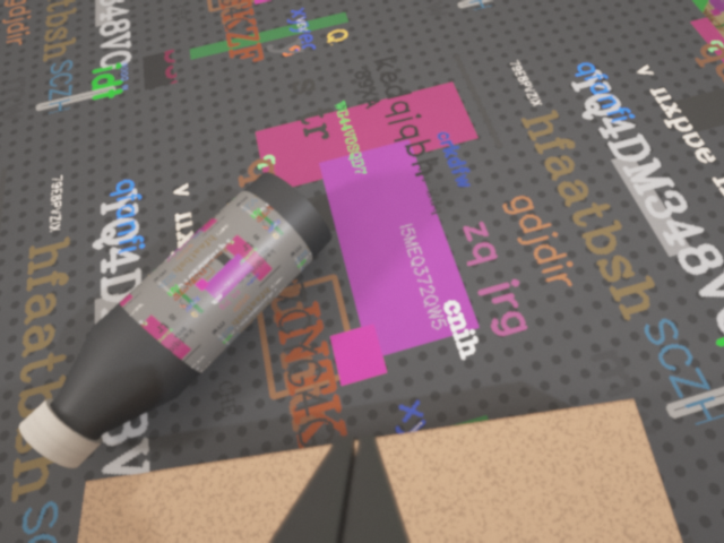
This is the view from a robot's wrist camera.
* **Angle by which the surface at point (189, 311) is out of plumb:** 56°
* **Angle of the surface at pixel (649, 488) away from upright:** 90°
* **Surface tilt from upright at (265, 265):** 35°
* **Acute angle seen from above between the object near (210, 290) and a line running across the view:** 49°
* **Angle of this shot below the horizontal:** 62°
